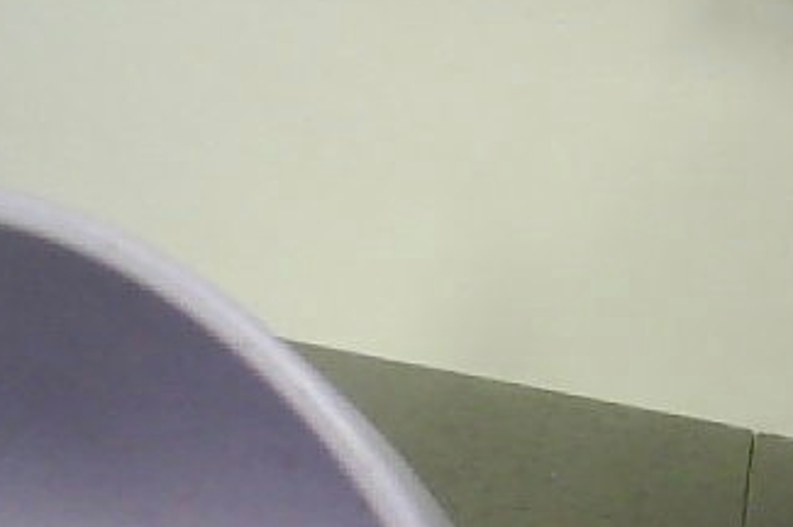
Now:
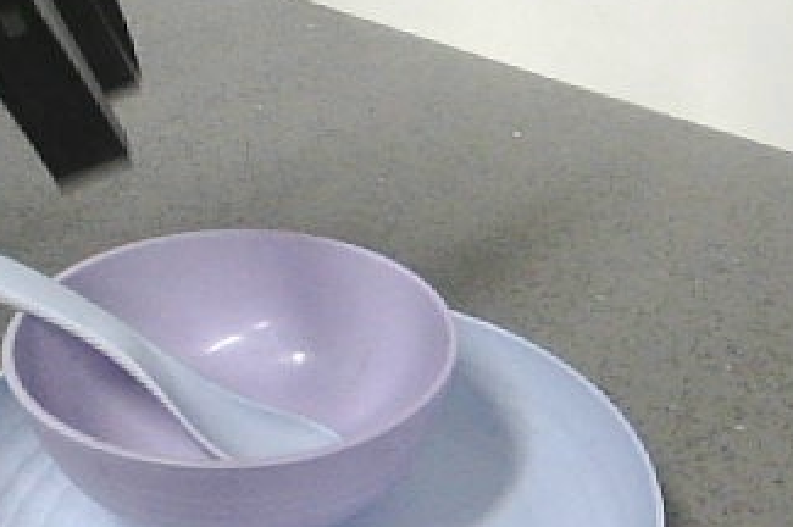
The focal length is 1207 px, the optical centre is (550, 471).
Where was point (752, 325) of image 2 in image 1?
[480, 511]
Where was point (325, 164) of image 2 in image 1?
hidden
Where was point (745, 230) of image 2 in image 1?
[461, 441]
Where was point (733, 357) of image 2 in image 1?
out of view
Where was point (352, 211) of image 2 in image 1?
hidden
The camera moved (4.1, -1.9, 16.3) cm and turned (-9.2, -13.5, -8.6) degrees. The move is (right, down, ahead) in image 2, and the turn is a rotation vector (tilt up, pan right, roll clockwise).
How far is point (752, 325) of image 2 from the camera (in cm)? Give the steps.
Same point in image 1: (480, 511)
Lens distortion: small
Corrected for the turn = (480, 511) rotated by (9.2, 13.5, 8.6) degrees = (776, 326)
Disparity in x = 776 - 752 = 24 px
Pixels from centre = 776 - 550 = 226 px
Depth = (focal length · move right - pixels from centre · move ahead) / disparity = (1207 · 4.1 - 226 · 16.3) / 24 = (4948.7 - 3683.8) / 24 = 1264.9 / 24 = 52.7 cm
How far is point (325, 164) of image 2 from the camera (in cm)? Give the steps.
Same point in image 1: hidden, so can't triangulate
Estimated depth ≈ 60.3 cm
